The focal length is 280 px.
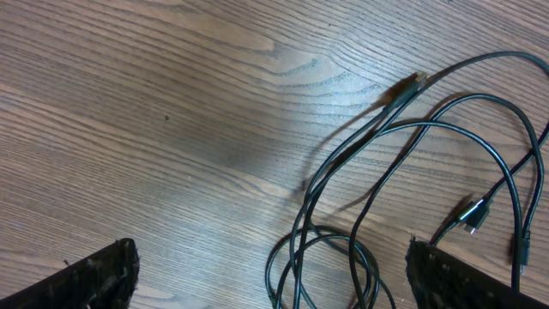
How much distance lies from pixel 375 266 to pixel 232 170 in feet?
0.614

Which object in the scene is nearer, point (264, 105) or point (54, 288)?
point (54, 288)

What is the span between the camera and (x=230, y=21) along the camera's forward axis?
0.767ft

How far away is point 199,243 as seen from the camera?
0.288 meters

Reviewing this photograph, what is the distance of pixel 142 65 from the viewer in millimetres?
241

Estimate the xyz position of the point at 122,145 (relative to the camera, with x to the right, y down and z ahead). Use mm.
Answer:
(-143, -9, 259)

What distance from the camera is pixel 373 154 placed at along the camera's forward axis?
0.269 m

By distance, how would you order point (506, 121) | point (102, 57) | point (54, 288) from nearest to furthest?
point (54, 288) < point (102, 57) < point (506, 121)

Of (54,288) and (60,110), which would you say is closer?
(54,288)

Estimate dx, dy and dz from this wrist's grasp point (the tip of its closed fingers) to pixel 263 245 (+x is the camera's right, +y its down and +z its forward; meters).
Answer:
(-0.011, 0.060, 0.196)

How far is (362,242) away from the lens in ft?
0.966

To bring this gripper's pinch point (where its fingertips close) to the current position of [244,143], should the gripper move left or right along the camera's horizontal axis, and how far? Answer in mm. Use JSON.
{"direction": "left", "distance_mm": 28}

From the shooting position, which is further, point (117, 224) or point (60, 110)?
point (117, 224)

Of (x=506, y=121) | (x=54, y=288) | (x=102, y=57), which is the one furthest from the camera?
(x=506, y=121)

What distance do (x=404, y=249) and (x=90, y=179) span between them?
328 mm

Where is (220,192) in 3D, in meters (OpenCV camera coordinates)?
(-0.054, 0.037, 0.274)

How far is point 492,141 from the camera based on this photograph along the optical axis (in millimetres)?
269

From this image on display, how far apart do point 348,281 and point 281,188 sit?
0.440 feet

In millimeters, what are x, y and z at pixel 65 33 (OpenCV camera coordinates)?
(-176, -103, 232)

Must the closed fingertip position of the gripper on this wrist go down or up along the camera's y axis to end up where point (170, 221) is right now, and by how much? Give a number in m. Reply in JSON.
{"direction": "down", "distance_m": 0.034}

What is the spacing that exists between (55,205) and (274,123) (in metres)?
0.230

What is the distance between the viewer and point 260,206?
0.279 meters

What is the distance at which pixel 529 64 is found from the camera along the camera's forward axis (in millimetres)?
251

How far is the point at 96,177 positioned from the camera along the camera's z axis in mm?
266

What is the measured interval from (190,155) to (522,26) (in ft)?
1.042

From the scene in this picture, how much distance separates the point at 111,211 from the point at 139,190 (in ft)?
0.122

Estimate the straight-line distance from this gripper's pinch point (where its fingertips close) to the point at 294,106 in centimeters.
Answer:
17.8
